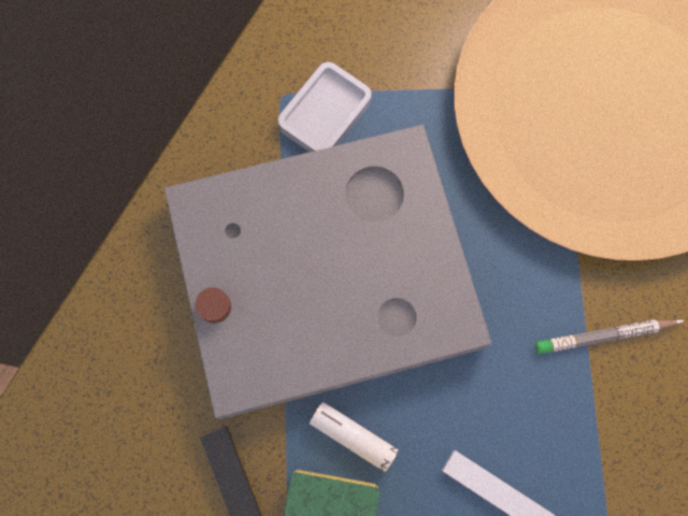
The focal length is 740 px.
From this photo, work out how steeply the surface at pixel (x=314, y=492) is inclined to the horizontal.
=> Approx. 0 deg.
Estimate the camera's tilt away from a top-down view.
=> Approx. 14 deg.
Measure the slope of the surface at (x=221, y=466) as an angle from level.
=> Approx. 0 deg.
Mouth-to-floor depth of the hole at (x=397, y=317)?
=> Approx. 0.6cm.
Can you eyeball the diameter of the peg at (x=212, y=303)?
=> Approx. 2.4cm.
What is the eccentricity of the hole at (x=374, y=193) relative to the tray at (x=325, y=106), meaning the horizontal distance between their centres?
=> Approx. 8.9cm.
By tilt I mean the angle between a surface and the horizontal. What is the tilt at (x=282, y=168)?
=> Approx. 0 deg.
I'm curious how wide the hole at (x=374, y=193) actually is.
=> Approx. 4.5cm.
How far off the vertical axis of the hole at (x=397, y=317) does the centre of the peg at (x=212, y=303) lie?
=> Approx. 13.3cm.
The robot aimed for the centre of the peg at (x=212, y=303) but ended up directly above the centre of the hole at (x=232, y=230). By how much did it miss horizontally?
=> Approx. 5.9cm.
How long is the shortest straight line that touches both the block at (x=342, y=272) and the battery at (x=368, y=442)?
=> Approx. 0.8cm.
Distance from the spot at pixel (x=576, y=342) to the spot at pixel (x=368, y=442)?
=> Approx. 17.5cm.
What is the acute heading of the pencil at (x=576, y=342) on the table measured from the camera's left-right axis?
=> Approx. 11 deg.
